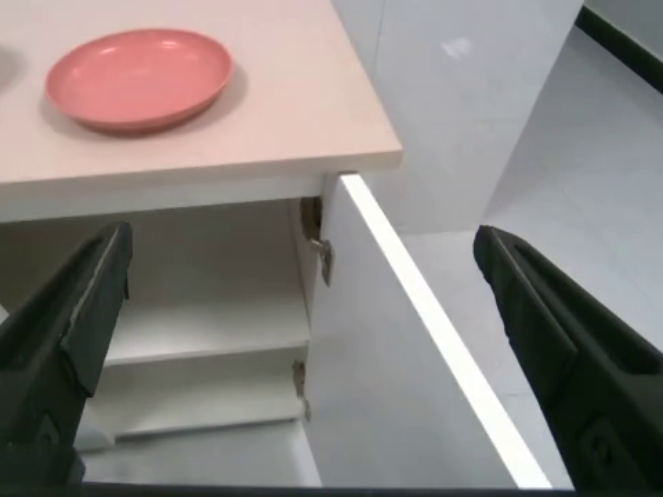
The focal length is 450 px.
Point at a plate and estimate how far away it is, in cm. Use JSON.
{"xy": [138, 79], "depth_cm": 43.3}
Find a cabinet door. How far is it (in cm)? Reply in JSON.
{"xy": [434, 344], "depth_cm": 27.9}
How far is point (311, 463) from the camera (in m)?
0.90
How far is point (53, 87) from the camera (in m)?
0.39
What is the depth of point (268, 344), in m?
0.65
